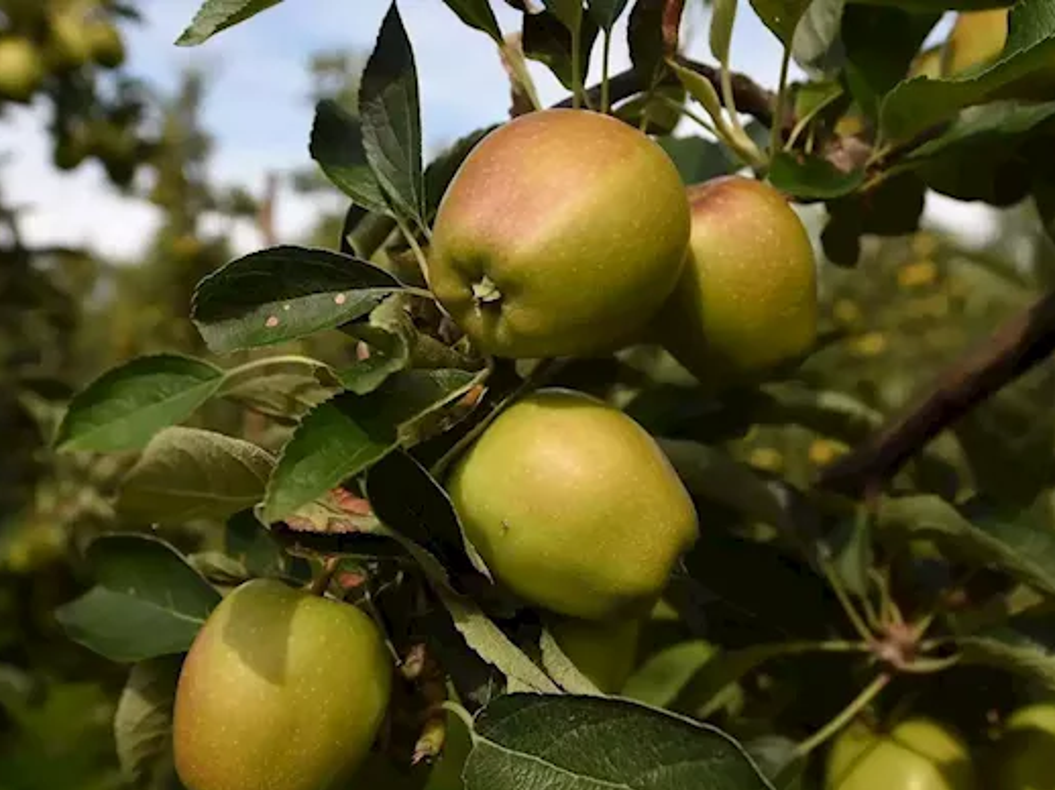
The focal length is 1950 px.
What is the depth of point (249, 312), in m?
0.526
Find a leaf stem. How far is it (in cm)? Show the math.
Location: (781, 102)
Edges: (772, 157), (787, 45)
Size in pixels = sqrt((787 - 772)**2 + (157 - 45)**2) = 113 px
Real size ~ 3.5 cm
Depth = focal length * real size / size in pixels = 1950 * 3.5 / 113 = 60.4 cm
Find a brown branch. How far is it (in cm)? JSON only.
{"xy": [978, 379], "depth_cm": 67.7}
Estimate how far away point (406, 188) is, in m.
0.551
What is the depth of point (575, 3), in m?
0.541
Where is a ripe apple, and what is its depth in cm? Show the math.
Location: (559, 237)
Edges: (455, 318), (664, 153)
Size in pixels = sqrt((664 - 455)**2 + (318 - 153)**2) = 266 px
Real size ~ 7.0 cm
Depth = focal length * real size / size in pixels = 1950 * 7.0 / 266 = 51.3 cm
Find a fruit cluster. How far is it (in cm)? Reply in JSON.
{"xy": [540, 459], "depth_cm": 50.7}
